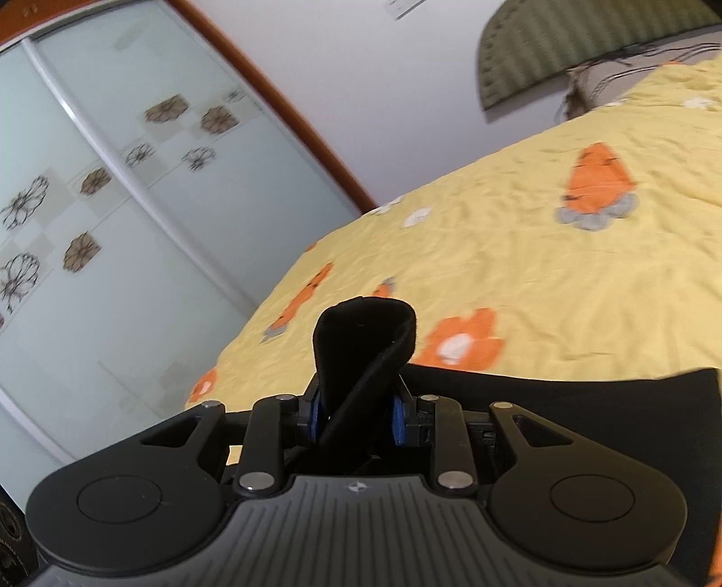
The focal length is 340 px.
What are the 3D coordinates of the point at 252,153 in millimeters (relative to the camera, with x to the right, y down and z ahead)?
(-446, -632, 1285)

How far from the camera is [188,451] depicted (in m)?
0.06

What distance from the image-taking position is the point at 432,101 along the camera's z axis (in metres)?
1.15

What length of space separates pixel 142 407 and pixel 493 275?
951 millimetres

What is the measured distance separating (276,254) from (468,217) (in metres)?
0.93

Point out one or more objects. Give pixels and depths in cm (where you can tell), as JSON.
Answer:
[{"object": "rolled black hem", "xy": [361, 334]}, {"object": "bedspread", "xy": [519, 253], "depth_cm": 32.7}, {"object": "pants", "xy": [564, 398]}]

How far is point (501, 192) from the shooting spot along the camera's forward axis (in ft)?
1.48

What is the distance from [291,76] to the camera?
1.29m

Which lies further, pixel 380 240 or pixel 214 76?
pixel 214 76

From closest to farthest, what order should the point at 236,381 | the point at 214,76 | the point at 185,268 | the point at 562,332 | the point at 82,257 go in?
the point at 562,332
the point at 236,381
the point at 82,257
the point at 185,268
the point at 214,76

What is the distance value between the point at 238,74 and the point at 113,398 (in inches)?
58.70

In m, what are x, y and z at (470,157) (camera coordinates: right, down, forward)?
(0.464, -0.604, 1.255)

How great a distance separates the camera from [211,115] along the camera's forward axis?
1171 millimetres

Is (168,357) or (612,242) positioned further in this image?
(168,357)

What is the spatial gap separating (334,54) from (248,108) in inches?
18.15

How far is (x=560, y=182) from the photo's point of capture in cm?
36.1

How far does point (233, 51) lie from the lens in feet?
4.04

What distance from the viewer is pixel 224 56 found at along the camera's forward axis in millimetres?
1238
